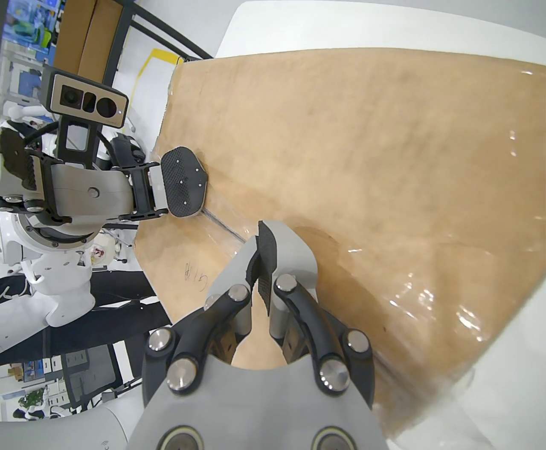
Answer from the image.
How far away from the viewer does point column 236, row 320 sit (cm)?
8.0
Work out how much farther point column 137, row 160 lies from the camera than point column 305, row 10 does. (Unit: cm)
140.9
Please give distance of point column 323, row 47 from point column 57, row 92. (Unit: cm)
32.3
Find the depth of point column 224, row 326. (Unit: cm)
7.4
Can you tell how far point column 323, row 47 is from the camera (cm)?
28.6
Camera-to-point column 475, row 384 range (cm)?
17.3
